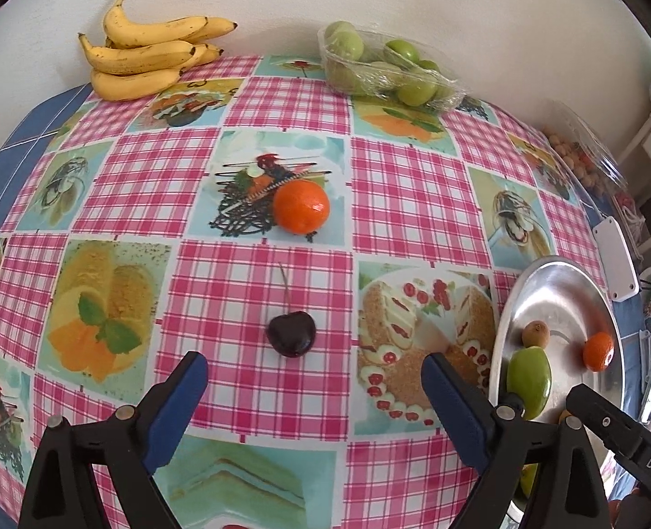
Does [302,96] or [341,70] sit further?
[302,96]

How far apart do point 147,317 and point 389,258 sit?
174mm

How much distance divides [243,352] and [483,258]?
0.659 feet

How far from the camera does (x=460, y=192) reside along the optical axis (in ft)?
0.783

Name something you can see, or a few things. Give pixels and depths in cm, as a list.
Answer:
- tangerine [302,207]: 17.0 cm
- dark cherry [292,334]: 14.6 cm

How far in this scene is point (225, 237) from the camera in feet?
0.615

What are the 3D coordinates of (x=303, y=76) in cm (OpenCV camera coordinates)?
(-2.6, -24.7, 30.2)

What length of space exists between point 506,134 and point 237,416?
0.474 meters

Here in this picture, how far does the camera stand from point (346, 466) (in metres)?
0.134

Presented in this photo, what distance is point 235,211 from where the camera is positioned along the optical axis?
0.650 feet

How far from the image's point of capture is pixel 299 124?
245 mm

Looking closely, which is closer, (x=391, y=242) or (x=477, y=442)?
(x=477, y=442)

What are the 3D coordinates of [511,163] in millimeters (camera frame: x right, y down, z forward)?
(238, -131, 279)

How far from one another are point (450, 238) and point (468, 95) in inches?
12.69

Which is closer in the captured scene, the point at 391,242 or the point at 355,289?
the point at 355,289

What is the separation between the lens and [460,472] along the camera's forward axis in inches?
5.30

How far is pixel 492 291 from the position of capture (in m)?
0.198

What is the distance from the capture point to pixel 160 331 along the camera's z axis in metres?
0.153
